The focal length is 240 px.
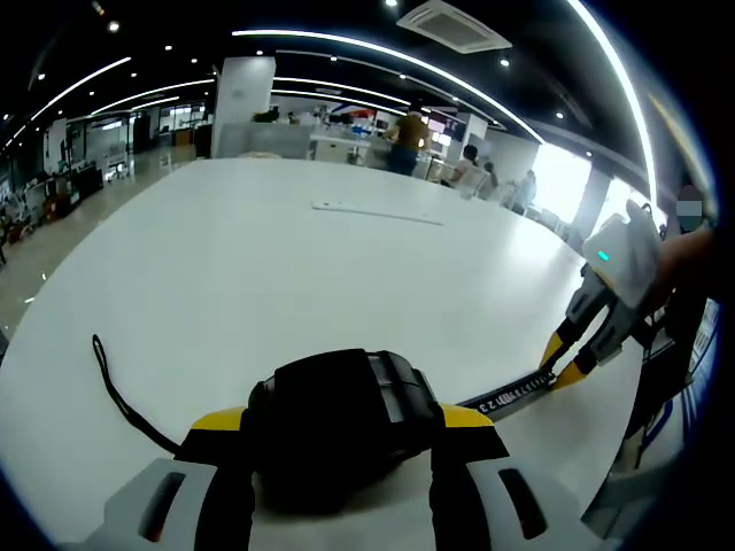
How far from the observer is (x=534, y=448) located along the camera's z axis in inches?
5.33

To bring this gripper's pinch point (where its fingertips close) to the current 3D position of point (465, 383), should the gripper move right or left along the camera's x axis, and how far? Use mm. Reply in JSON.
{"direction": "right", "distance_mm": 95}

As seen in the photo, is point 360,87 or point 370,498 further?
point 360,87

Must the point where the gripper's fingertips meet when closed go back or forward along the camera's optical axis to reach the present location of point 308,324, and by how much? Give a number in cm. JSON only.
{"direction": "forward", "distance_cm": 9.3}

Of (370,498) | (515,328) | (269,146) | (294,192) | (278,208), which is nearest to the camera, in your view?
(370,498)

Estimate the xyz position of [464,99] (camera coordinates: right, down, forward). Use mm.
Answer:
(2519, -4378, 3822)

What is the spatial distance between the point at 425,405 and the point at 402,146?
3417mm

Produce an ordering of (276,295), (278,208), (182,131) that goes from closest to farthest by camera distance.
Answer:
(276,295)
(278,208)
(182,131)

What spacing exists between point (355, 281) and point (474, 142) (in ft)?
19.601

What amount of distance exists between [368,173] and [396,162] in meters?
2.519

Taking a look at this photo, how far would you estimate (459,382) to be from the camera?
0.188 m

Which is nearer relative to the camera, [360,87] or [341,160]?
[341,160]

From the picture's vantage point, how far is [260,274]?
0.812ft

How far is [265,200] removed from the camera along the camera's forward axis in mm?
426

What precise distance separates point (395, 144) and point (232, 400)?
3.446 metres

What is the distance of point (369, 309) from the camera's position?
241 mm

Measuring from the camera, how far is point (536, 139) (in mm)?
3686

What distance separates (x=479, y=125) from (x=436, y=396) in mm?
6905

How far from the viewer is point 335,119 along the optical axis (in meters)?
4.582

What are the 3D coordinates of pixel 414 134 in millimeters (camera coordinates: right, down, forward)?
(791, -2065, 2666)

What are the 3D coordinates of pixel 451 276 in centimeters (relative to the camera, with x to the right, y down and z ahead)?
(14.4, -2.2, 33.8)

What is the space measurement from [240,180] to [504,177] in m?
6.268

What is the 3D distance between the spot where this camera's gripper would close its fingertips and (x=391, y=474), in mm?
60

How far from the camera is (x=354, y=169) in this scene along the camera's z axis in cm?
88.0

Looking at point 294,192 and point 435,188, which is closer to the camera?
point 294,192

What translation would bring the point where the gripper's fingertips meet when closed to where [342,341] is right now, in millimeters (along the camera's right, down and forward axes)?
(-13, -16, 86)

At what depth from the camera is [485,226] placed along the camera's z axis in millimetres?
661
